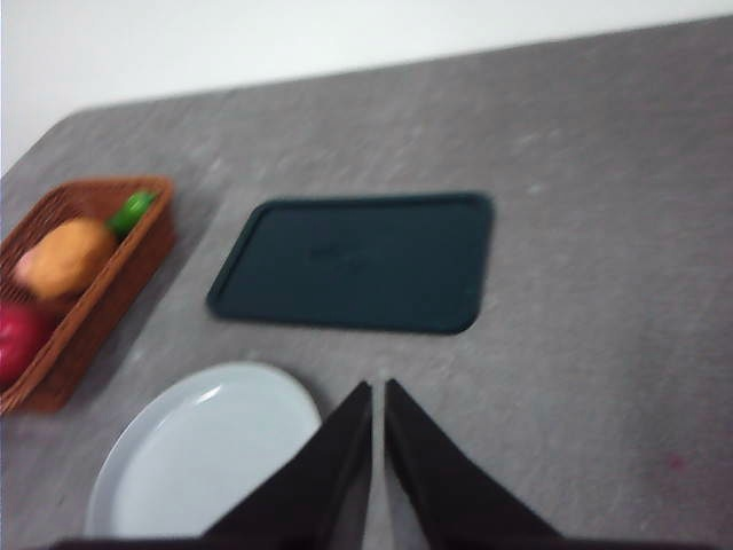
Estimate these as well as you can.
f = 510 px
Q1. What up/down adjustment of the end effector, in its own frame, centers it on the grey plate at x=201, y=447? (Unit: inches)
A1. Down 8.1 in

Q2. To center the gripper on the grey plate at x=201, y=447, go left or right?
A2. Left

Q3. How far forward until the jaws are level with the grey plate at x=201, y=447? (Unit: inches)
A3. 9.0 in

